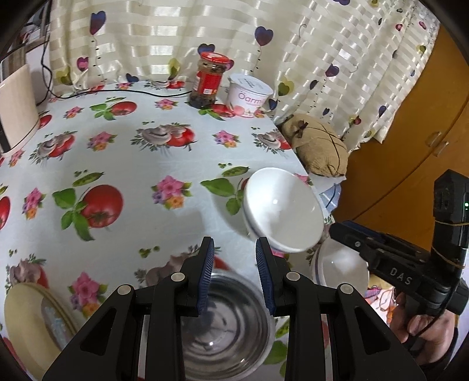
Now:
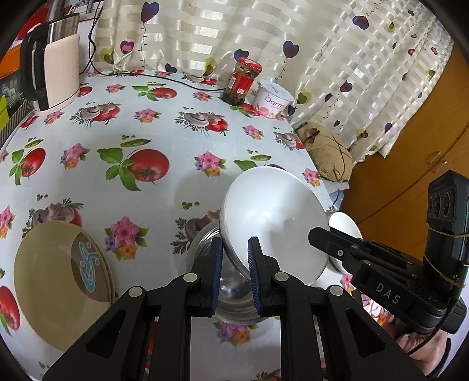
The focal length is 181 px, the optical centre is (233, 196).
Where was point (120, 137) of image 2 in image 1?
[73, 174]
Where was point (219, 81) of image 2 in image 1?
[187, 82]
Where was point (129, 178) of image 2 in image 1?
[83, 226]
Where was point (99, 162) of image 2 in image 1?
[55, 208]
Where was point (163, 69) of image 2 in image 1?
[125, 80]
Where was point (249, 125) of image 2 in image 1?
[221, 131]
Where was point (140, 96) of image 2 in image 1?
[97, 118]
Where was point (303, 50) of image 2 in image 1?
[278, 34]
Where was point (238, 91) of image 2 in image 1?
[205, 91]
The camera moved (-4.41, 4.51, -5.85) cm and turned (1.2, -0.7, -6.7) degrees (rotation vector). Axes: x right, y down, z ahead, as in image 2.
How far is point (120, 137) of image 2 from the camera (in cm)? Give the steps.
Same point in image 1: (73, 174)
Lens distortion: too large to triangulate
Depth ≈ 26.0 cm
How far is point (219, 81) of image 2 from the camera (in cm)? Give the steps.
Same point in image 1: (187, 82)
Lens distortion: too large to triangulate
Depth ≈ 51.4 cm
